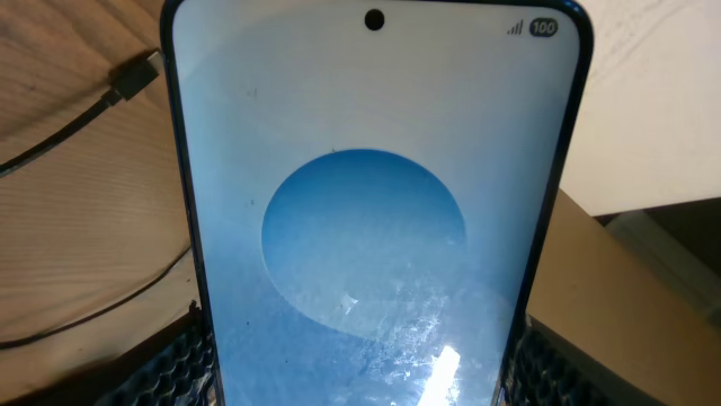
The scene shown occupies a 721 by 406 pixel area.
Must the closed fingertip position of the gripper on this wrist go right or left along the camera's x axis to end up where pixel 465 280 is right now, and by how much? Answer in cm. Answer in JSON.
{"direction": "right", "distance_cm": 2.4}

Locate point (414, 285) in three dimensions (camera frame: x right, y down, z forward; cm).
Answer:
(1.1, 1.9, 8.3)

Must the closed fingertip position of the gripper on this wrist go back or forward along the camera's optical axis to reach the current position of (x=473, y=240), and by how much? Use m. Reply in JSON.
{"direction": "back", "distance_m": 0.017}

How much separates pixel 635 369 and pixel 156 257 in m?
0.90

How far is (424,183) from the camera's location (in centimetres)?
7.5

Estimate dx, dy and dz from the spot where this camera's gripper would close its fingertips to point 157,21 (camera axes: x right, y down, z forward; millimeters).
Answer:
(-100, -122, 81)

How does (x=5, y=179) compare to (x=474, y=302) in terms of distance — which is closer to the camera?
(x=474, y=302)

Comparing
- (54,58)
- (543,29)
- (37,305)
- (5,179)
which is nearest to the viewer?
(543,29)

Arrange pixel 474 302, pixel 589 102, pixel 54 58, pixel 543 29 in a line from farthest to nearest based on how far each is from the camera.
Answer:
pixel 589 102
pixel 54 58
pixel 474 302
pixel 543 29

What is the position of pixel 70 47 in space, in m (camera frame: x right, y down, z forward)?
(-0.129, -0.068, 0.159)

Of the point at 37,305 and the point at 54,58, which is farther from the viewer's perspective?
the point at 37,305

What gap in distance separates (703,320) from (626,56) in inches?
24.70

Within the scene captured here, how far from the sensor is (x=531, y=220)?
3.01 inches

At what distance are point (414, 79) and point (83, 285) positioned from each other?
35.5 cm

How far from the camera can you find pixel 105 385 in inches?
2.42

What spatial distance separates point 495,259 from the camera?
3.15 inches

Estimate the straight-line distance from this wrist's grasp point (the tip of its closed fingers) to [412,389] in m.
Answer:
0.02

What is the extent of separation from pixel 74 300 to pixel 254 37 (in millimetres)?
359

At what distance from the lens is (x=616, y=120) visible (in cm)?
50.6

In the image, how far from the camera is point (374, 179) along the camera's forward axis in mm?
75

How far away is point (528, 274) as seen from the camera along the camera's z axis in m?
0.08

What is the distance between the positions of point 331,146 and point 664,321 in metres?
0.94

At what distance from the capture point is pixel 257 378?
0.10 m

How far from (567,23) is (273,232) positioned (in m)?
0.07

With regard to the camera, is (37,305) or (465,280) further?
(37,305)

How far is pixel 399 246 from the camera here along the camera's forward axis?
7.9 cm

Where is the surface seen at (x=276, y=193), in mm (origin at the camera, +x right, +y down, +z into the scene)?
(-18, -2, 77)
